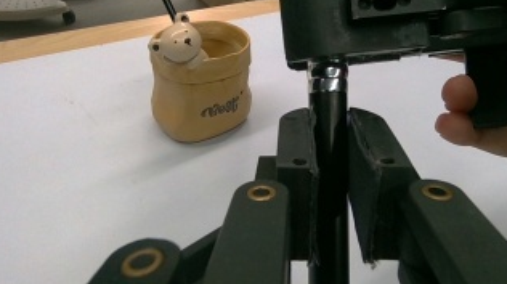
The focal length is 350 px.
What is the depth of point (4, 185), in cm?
24.2
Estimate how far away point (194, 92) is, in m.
0.261
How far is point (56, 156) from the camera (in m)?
0.267
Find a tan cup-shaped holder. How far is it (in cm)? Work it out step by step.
Pixel: (199, 93)
Opposite edges: (154, 82), (247, 79)
Size in pixels = sqrt((247 - 154)**2 + (82 - 79)**2) = 93 px
Physical size ~ 7.2 cm
Depth = focal length * physical size / size in pixels = 350 * 7.2 / 93 = 27.1 cm
